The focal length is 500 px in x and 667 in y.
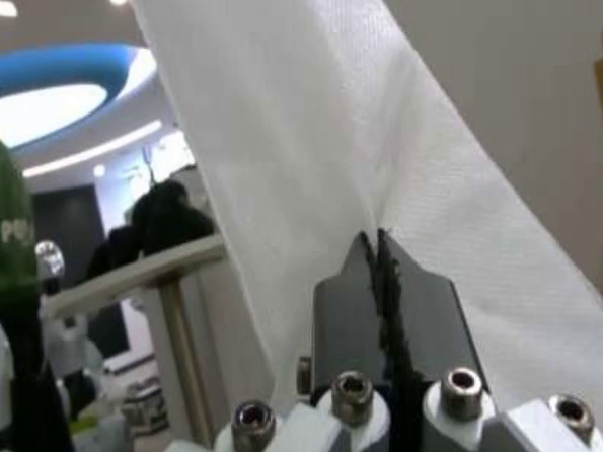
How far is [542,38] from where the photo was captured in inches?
69.92

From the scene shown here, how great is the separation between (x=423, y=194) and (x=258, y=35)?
6.5 cm

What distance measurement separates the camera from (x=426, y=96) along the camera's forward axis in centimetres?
17.3

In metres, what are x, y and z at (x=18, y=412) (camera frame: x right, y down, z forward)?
(-0.839, 0.420, 1.488)

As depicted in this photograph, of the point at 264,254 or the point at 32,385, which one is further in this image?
the point at 32,385

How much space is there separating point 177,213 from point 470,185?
1.308 meters

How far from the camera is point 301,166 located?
15.6cm

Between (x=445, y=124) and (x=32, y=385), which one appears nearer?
(x=445, y=124)

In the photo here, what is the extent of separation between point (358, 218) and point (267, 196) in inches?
1.13

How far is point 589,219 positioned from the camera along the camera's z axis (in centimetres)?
172.0

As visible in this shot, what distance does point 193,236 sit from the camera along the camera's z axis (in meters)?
1.413

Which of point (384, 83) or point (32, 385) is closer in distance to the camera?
point (384, 83)

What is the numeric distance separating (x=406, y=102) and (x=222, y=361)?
2164 mm

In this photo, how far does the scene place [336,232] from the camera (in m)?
0.154

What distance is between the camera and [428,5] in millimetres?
2044

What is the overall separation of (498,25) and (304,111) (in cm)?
195.0

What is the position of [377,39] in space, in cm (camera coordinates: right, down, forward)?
(2.6, -4.7, 17.0)

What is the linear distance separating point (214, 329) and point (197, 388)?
530 mm

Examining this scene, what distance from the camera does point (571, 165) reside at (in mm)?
1747

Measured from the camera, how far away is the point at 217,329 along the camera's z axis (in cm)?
223.8

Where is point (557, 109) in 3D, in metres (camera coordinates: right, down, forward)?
(0.933, -0.316, 1.761)
